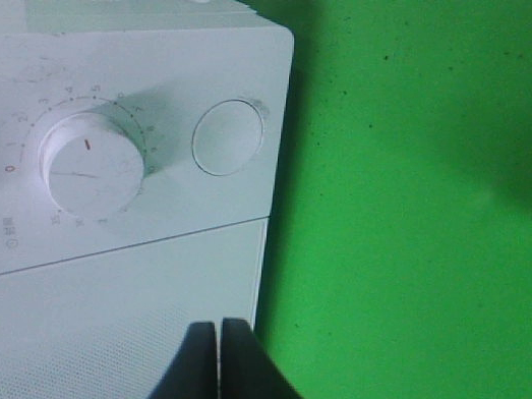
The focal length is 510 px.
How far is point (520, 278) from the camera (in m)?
0.16
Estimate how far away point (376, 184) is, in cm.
20.7
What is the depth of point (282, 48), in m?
0.21
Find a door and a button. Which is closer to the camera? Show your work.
Door: at (64, 346), depth ≈ 24.3 cm
Button: at (227, 135), depth ≈ 21.5 cm
Compare the depths: 21.5 < 24.3
Closer: button
